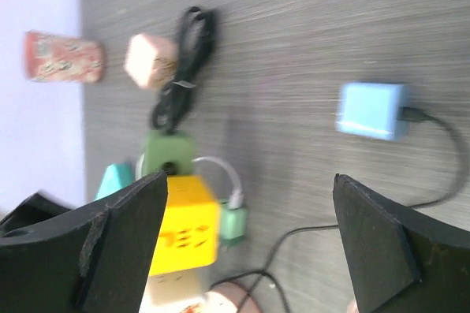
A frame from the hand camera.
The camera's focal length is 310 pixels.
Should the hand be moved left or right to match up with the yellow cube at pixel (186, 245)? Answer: Measured against the claw, the yellow cube at pixel (186, 245) lies left.
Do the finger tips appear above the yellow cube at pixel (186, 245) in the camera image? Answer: Yes.
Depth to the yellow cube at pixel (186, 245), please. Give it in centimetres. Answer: From the lens, the yellow cube at pixel (186, 245) is about 23.5 cm away.
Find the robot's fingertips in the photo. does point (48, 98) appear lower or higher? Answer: In the photo, point (48, 98) appears higher than the robot's fingertips.
